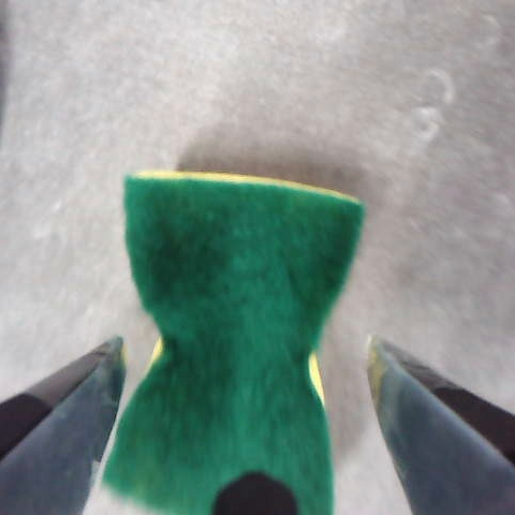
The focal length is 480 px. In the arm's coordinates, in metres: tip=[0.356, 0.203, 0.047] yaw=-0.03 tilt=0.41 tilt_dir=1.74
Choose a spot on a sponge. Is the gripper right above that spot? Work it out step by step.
Sponge: pixel (240, 258)
Going straight down, the gripper lands at: (247, 349)
Gap right in the picture ≈ -0.002 m
Gap up in the picture ≈ 0.025 m
Picture right, in the arm's axes = (cos(yaw), sin(yaw)) = (cos(-0.03), sin(-0.03)) = (1.000, -0.030)
Picture up, in the arm's axes = (-sin(yaw), cos(yaw)) = (0.030, 1.000)
Move = gap right · picture right + gap up · picture up = -0.002 · (1.000, -0.030) + 0.025 · (0.030, 1.000) = (-0.001, 0.025) m
New position = tip + move = (0.356, 0.203) + (-0.001, 0.025) = (0.355, 0.228) m
Distance to move = √((-0.001)² + 0.025²) = 0.025 m
Lined up (within 0.02 m)? 0.025 ≥ 0.02, so no
